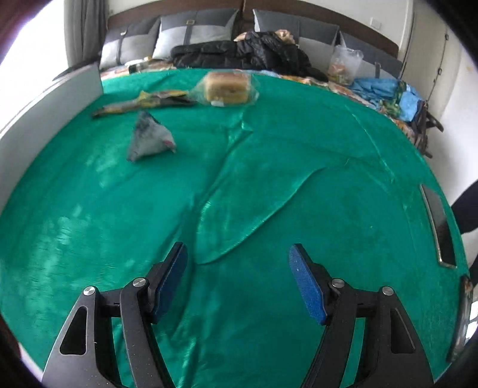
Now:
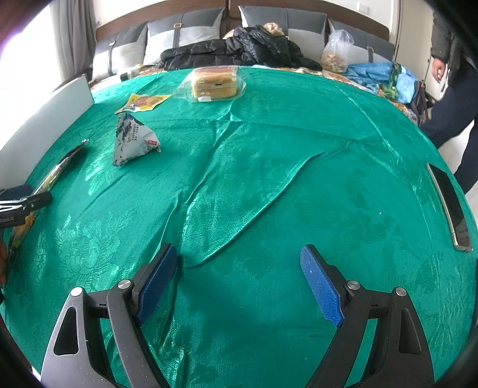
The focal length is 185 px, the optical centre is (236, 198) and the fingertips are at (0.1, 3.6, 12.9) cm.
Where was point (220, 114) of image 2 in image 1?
[232, 121]
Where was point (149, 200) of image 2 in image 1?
[164, 198]
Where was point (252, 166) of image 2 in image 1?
[261, 175]
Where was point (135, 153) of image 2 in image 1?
[150, 151]
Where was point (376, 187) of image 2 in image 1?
[370, 204]
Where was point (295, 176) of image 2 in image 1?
[300, 187]
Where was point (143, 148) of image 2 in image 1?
[159, 147]
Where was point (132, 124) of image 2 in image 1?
[150, 122]
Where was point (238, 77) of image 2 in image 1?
[251, 86]
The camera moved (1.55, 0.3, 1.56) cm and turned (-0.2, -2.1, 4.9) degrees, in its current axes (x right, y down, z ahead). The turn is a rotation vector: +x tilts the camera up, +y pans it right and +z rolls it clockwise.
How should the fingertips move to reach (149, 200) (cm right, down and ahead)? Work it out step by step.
Match in image 1: (164, 198)
Lens distortion: too large to triangulate
Depth by eye ≈ 14.6 cm
Right of the camera ≈ -7.4 cm
Down from the camera ≈ 0.1 cm
Offset = (right, down, depth) - fingertips = (-7.4, 0.1, 14.6) - (0.1, 3.6, 12.9) = (-7.5, -3.5, 1.7) cm
Would the fingertips close on that exact spot? no
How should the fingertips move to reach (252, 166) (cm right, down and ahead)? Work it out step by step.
Match in image 1: (261, 175)
Lens distortion: small
Corrected for the turn = (261, 175) rotated by (0.2, 2.1, -4.9) degrees = (266, 172)
Shift in x = 266 - 252 = 14 px
Pixels from centre = 266 - 236 = 30 px
Depth = (focal length × move right - pixels from centre × move ahead) / shift = (185 × 1.55 - 30 × 1.56) / 14 = (286.75 - 46.8) / 14 = 239.95 / 14 = 17.1 cm
Right of the camera = (x - centre x) × depth / focal length = (252 - 236) × 17.1 / 185 = 1.5 cm
Down from the camera = (y - centre y) × depth / focal length = (166 - 198) × 17.1 / 185 = -3.0 cm
Offset = (right, down, depth) - fingertips = (1.5, -3.0, 17.1) - (0.1, 3.6, 12.9) = (1.4, -6.6, 4.2) cm
Would the fingertips close on that exact spot? no
